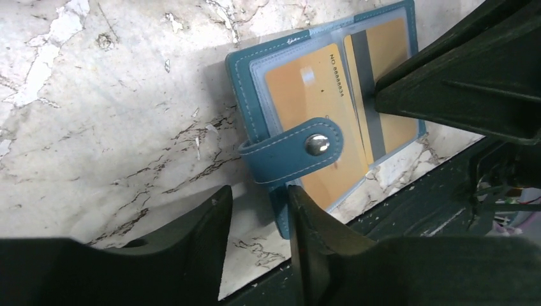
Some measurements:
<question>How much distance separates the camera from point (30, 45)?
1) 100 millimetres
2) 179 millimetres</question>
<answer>1</answer>
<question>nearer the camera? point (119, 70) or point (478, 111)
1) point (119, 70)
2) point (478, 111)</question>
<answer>1</answer>
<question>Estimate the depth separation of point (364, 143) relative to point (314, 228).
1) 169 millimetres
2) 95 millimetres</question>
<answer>2</answer>
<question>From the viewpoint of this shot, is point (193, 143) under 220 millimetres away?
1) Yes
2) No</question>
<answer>1</answer>
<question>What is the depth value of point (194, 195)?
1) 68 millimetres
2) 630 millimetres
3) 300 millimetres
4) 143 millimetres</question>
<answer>4</answer>
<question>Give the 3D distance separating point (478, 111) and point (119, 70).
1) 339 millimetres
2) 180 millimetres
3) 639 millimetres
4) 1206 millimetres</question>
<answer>2</answer>
